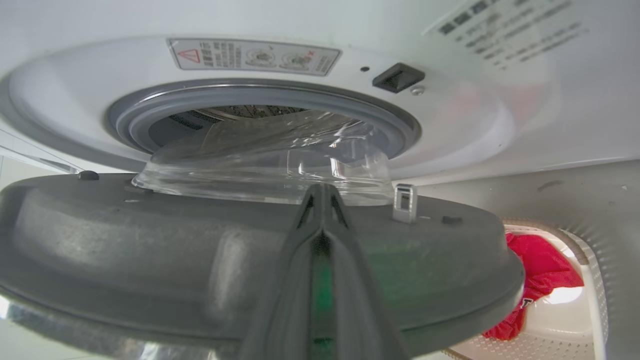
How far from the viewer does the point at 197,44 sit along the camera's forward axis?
0.373 feet

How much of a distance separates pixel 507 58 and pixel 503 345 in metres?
0.543

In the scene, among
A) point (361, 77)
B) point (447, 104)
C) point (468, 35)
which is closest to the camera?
point (468, 35)

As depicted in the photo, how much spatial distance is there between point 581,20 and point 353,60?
0.087m

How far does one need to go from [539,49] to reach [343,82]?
9.5 centimetres

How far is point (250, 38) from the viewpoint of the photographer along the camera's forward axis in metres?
0.110

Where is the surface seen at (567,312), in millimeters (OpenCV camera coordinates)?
(433, 236, 399)

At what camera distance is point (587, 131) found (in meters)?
0.200

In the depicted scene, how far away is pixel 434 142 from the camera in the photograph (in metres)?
0.267

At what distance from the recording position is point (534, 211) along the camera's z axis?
1.481 feet

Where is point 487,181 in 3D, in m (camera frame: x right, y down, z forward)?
(0.366, 0.011, 0.523)

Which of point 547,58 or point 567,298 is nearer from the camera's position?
point 547,58

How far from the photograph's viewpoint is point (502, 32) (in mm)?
89

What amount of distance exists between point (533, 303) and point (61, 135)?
0.749 m

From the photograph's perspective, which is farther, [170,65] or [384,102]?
[384,102]

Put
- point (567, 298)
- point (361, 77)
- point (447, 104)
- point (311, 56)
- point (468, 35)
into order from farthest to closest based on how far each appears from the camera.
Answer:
point (567, 298) > point (447, 104) > point (361, 77) > point (311, 56) > point (468, 35)

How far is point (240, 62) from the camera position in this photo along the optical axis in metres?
0.132

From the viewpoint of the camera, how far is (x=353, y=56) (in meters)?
0.121

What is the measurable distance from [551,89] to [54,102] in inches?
12.38

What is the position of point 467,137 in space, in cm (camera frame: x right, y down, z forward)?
(14.5, -3.9, 23.7)

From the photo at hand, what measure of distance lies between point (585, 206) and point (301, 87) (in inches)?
20.99

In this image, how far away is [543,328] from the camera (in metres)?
0.423
